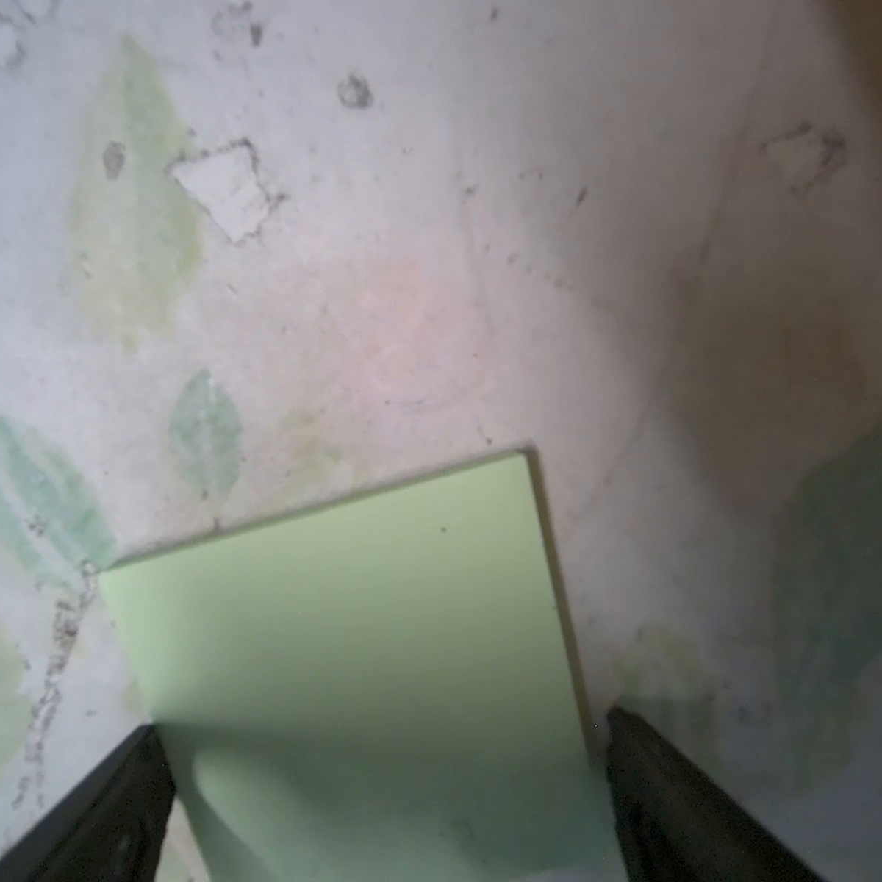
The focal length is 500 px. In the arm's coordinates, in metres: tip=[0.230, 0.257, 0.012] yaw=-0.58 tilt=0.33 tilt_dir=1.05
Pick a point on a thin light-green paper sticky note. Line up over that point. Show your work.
Thin light-green paper sticky note: pixel (345, 641)
Where the gripper would land: (401, 739)
Error right in the picture ≈ -0.011 m
Error up in the picture ≈ 0.018 m
Picture right, in the arm's axes = (cos(yaw), sin(yaw)) = (cos(-0.58), sin(-0.58)) = (0.836, -0.548)
Picture up, in the arm's axes = (-sin(yaw), cos(yaw)) = (0.548, 0.836)
Move = error right × picture right + error up × picture up = -0.011 × (0.836, -0.548) + 0.018 × (0.548, 0.836) = (0.001, 0.021) m
New position = tip + move = (0.230, 0.257) + (0.001, 0.021) = (0.231, 0.278) m
Distance to move = √(0.001² + 0.021²) = 0.021 m
Lined up before moving (within 0.02 m)? 0.021 ≥ 0.02, so no
